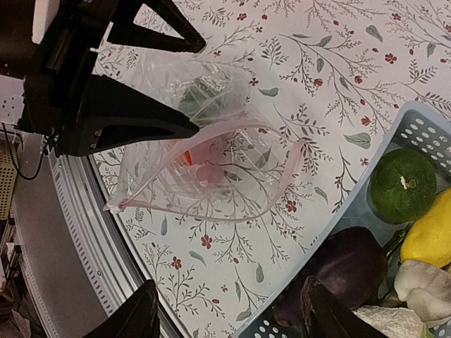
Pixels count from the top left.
Suppose a half-photo thumbnail must include the part of the basket near (418, 129). Which half, right or left, should it show? Answer in JSON. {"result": "right"}
To put the basket near (418, 129) at the image centre by sliding the object itself, should it move right or left? Answer in JSON. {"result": "left"}
Are both of these false from the camera's view: 'the dark purple eggplant near (349, 263) is left of the gripper' and 'the gripper is right of the dark purple eggplant near (349, 263)'? Answer in JSON. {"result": "yes"}
